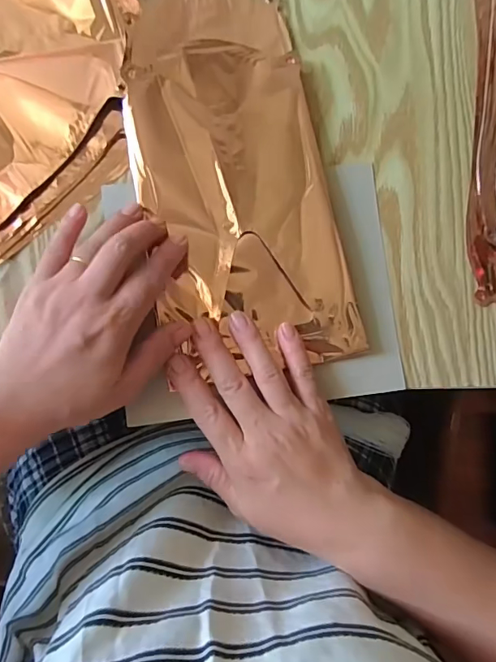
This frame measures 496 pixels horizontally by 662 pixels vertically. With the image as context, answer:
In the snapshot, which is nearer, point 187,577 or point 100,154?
point 187,577

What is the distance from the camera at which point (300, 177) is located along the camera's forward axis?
1.059ft

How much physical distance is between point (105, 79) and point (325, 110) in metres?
0.156

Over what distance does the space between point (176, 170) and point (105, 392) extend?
0.157m

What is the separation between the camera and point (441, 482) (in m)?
0.715

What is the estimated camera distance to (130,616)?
0.241 meters

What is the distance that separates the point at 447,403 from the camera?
0.703 metres

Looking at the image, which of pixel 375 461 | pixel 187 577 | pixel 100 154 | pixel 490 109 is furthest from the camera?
pixel 375 461

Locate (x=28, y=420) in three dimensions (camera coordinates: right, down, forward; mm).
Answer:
(-120, 49, 249)

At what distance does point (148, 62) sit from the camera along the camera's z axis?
305 mm

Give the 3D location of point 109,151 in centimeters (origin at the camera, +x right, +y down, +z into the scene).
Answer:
(-9.6, -12.4, 31.5)

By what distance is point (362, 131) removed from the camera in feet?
1.123

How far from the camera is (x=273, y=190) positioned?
0.320 m

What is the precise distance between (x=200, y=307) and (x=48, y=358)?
10.4 centimetres

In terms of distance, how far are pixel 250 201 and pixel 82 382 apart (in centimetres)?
16.3

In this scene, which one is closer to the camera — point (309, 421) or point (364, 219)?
point (309, 421)

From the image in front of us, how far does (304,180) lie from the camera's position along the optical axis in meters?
0.322

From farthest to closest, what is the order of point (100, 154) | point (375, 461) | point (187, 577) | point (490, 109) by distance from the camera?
point (375, 461) > point (490, 109) > point (100, 154) > point (187, 577)

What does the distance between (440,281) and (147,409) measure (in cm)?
22.8

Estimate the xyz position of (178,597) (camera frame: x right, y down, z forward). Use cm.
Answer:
(-3.9, 15.0, 26.1)

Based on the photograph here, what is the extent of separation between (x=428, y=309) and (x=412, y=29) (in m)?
0.212

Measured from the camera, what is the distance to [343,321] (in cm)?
32.2

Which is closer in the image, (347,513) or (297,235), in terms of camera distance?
(347,513)
